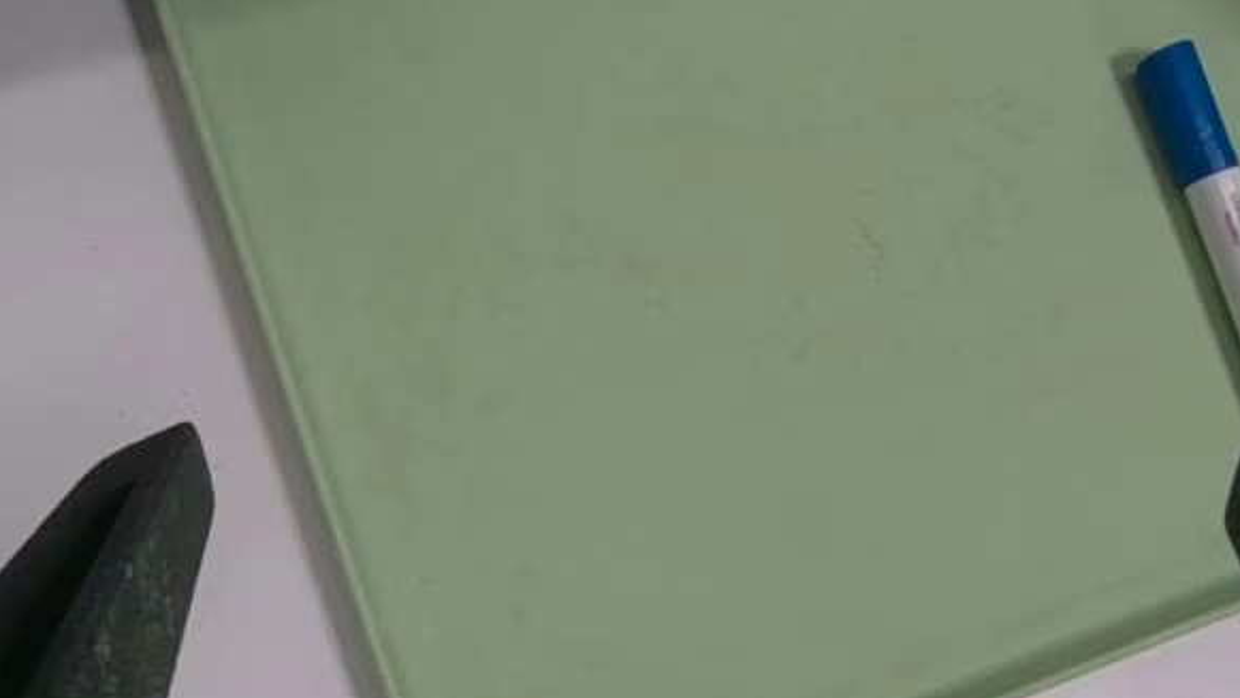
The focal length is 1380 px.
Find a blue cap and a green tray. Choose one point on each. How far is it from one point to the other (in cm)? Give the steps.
Blue cap: pixel (1174, 77), depth ≈ 37.5 cm
Green tray: pixel (654, 24), depth ≈ 36.5 cm
Difference across the image ≈ 14.3 cm
Depth difference = 37.5 - 36.5 = 1.0 cm
Total distance = sqrt(difference across the image^2 + depth difference^2) = sqrt(14.3^2 + 1.0^2) = 14.3 cm
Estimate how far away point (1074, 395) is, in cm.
37.1
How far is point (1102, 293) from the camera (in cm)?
37.7
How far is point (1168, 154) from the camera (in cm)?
38.2
